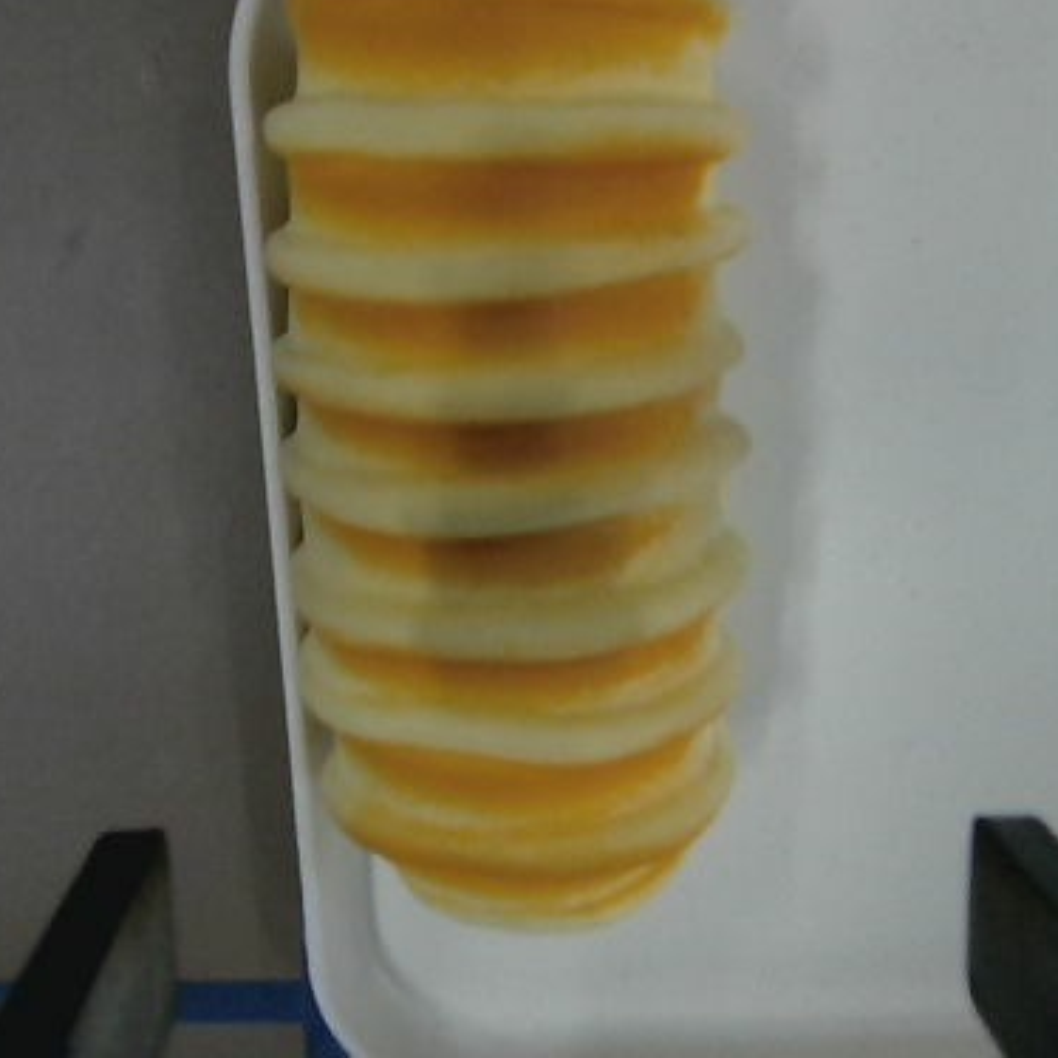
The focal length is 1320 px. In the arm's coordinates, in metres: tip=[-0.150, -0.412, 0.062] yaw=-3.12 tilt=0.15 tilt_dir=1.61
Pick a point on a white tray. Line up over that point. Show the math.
White tray: pixel (1028, 270)
Spot straight below the gripper: (548, 752)
Gap right in the image ~ 0.077 m
Gap up in the image ~ 0.058 m
Image right, in the arm's axes = (cos(yaw), sin(yaw)) = (cos(-3.12), sin(-3.12)) = (-1.000, -0.022)
Image up, in the arm's axes = (-sin(yaw), cos(yaw)) = (0.022, -1.000)
Move = gap right * image right + gap up * image up = 0.077 * (-1.000, -0.022) + 0.058 * (0.022, -1.000) = (-0.076, -0.060) m
Target = tip + move = (-0.150, -0.412) + (-0.076, -0.060) = (-0.226, -0.472) m
Length of the move = sqrt((-0.076)**2 + (-0.060)**2) = 0.097 m
Lined up before the move (within 0.02 m)? 0.097 >= 0.02, so no
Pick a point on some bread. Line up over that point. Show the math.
Bread: pixel (502, 405)
Spot straight below the gripper: (548, 752)
Gap right in the image ~ -0.006 m
Gap up in the image ~ 0.050 m
Image right, in the arm's axes = (cos(yaw), sin(yaw)) = (cos(-3.12), sin(-3.12)) = (-1.000, -0.022)
Image up, in the arm's axes = (-sin(yaw), cos(yaw)) = (0.022, -1.000)
Move = gap right * image right + gap up * image up = -0.006 * (-1.000, -0.022) + 0.050 * (0.022, -1.000) = (0.007, -0.050) m
Target = tip + move = (-0.150, -0.412) + (0.007, -0.050) = (-0.143, -0.462) m
Length of the move = sqrt(0.007**2 + (-0.050)**2) = 0.050 m
Lined up before the move (within 0.02 m)? 0.050 >= 0.02, so no
